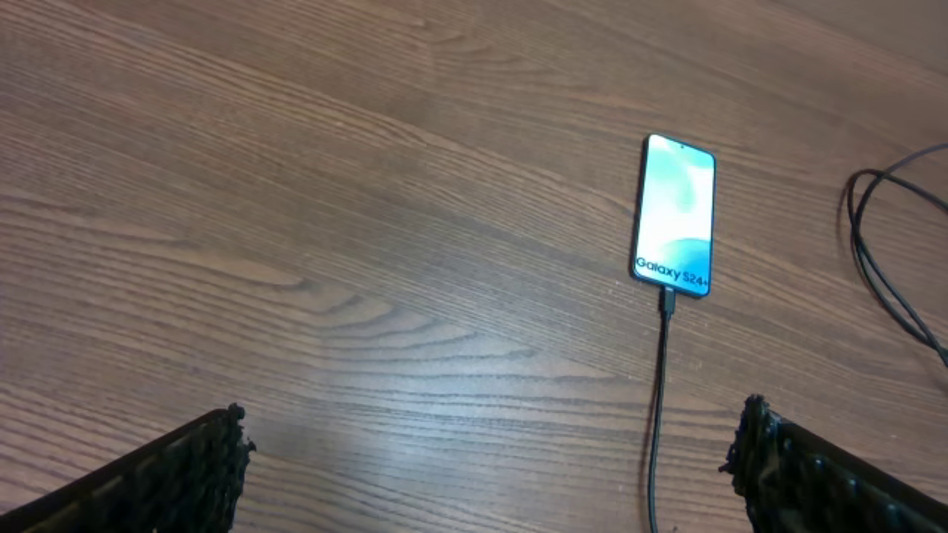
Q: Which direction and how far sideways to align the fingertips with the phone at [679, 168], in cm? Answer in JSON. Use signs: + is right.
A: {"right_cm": 19.7}
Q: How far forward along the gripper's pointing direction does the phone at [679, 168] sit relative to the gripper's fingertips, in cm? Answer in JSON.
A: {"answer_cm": 39.1}
